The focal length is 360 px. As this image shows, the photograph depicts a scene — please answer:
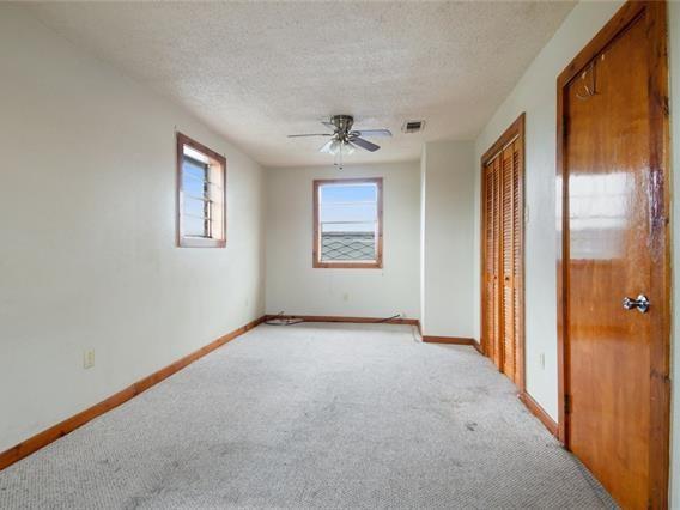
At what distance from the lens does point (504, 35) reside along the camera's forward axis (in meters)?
2.27

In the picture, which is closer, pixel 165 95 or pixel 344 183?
pixel 165 95

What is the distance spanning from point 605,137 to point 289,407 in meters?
2.42

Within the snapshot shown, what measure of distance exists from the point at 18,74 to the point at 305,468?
2.59 metres

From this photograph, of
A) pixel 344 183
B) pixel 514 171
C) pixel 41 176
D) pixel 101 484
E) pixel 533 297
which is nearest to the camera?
pixel 101 484

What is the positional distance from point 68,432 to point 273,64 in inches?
107

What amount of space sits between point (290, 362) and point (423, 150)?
3164 millimetres

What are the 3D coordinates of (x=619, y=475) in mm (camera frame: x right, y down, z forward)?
(1200, 951, 1620)

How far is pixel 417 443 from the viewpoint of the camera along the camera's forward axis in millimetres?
2103

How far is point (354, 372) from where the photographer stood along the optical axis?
3350 millimetres

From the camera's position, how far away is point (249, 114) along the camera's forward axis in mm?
3537

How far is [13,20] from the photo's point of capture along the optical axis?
188cm

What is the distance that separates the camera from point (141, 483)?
1.68m

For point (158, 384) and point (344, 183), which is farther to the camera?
point (344, 183)

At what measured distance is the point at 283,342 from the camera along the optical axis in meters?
4.46

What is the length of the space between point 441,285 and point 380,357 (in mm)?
1260

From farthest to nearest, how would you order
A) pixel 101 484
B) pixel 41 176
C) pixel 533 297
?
pixel 533 297 > pixel 41 176 > pixel 101 484

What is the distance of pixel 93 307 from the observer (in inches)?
93.6

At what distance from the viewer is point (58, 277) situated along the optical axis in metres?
2.11

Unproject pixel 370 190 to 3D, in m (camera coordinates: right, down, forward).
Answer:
(0.48, -1.03, 5.88)

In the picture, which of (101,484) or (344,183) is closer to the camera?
(101,484)

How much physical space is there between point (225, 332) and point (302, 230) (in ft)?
7.13

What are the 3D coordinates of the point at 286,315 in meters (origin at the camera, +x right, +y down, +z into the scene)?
(-0.88, 1.00, 5.95)
